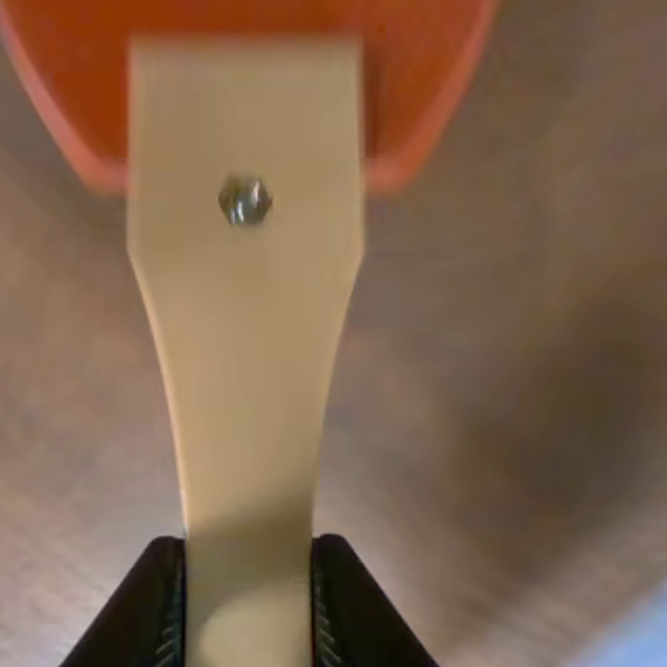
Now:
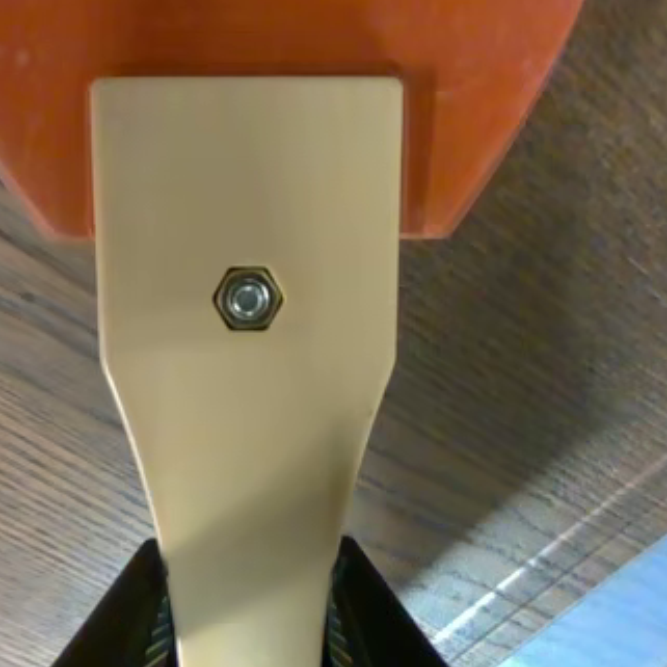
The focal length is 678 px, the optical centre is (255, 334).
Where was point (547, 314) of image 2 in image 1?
[633, 447]
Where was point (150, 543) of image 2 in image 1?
on the gripper
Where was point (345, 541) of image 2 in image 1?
on the gripper
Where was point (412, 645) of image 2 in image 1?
on the gripper
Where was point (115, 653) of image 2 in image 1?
on the gripper
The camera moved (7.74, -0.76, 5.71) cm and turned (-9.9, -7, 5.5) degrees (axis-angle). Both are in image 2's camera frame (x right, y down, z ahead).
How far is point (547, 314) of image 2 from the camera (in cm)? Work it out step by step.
Match in image 1: (633, 447)
Lens distortion: small
With the camera's turn undone = (633, 447) rotated by (9.9, 7, -5.5) degrees = (750, 290)
Parallax in x = 750 - 547 = 203 px
Pixels from centre = 750 - 255 = 495 px
Depth = (focal length * move right - pixels from centre * move ahead) / parallax = (678 * 7.74 - 495 * 5.71) / 203 = (5247.72 - 2826.45) / 203 = 2421.27 / 203 = 11.9 cm
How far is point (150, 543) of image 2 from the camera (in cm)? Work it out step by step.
Match in image 1: it moves with the camera, so can't triangulate
Estimated depth ~ 8.8 cm
